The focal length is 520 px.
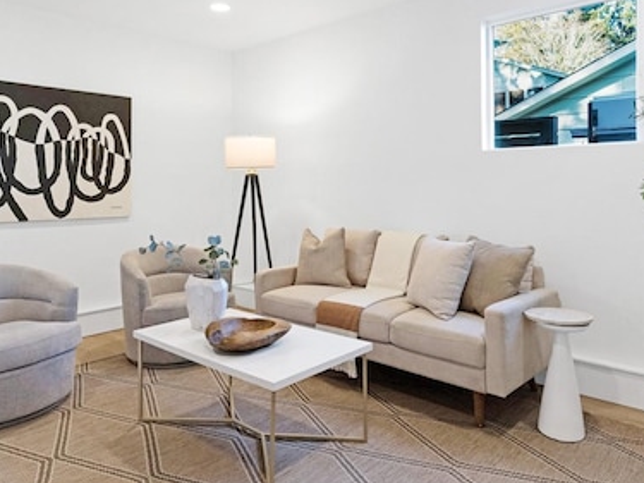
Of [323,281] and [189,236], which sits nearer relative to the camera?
[323,281]

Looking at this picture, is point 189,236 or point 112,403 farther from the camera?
point 189,236

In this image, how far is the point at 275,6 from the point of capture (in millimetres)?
3980

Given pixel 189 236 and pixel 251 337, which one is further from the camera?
pixel 189 236

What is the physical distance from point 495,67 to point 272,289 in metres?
2.25

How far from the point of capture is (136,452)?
2602 mm

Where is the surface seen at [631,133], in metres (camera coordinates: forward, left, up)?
(2.94, -1.80, 0.63)

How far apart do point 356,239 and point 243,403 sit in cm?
143

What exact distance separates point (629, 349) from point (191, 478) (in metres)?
2.43

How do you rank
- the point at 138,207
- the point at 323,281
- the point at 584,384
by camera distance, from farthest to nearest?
the point at 138,207 → the point at 323,281 → the point at 584,384

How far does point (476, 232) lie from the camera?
3.58 m

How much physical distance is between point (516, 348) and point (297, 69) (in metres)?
3.17

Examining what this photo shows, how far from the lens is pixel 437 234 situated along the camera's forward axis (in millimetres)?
3772

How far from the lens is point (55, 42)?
4.19 metres

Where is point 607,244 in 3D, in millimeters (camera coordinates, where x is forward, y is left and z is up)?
(3005, -1663, -14)

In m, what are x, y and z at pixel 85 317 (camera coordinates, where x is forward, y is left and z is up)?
(4.51, 1.97, -0.61)

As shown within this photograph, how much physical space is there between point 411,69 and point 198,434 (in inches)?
112

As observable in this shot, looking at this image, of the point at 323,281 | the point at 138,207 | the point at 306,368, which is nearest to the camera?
the point at 306,368

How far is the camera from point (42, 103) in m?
4.12

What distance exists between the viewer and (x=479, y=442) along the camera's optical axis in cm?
265

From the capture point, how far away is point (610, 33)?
304 centimetres

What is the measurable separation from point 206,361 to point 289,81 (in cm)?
315

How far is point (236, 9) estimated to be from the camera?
406 cm
